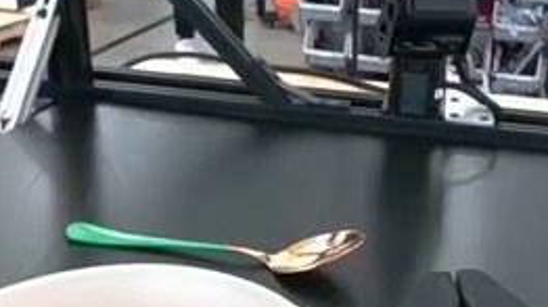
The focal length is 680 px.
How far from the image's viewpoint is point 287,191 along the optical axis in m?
0.555

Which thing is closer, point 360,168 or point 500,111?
point 360,168

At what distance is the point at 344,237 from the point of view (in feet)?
1.427

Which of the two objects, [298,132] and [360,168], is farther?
[298,132]

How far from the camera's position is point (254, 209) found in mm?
527

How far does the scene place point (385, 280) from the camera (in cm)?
43.6

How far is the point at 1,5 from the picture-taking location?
384.7cm

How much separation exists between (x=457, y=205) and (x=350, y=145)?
0.475 ft

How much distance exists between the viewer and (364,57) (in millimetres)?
2290

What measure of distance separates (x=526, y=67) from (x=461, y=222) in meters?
1.879

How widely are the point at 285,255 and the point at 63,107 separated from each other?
0.363m

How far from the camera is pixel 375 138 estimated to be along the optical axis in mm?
669

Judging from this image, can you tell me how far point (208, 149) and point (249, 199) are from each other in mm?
107

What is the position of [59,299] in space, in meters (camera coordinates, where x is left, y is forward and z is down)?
(0.092, 0.313, 0.065)

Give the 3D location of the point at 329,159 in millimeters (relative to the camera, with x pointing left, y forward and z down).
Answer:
(-52, 617, 6)

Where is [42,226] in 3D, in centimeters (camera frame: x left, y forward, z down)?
(15.7, 49.8, 5.1)

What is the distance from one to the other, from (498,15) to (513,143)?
64.40 inches

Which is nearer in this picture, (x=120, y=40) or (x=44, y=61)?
(x=44, y=61)

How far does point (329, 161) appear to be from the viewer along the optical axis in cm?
61.2

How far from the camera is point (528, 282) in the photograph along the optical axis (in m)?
0.433

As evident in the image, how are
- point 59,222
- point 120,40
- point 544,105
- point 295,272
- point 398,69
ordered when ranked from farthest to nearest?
1. point 120,40
2. point 544,105
3. point 398,69
4. point 59,222
5. point 295,272

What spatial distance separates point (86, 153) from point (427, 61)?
0.327 metres

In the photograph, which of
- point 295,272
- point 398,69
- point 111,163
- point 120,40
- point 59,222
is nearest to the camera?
point 295,272
